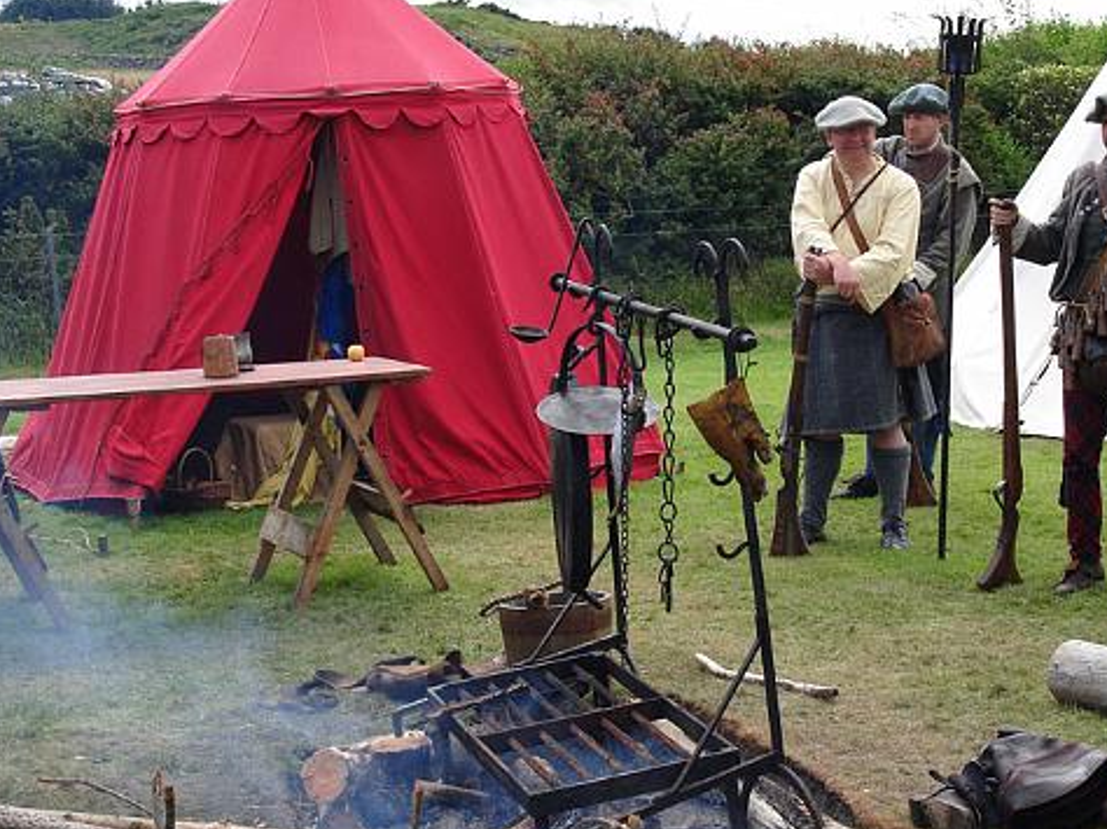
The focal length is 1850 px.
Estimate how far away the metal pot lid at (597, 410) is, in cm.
456.2
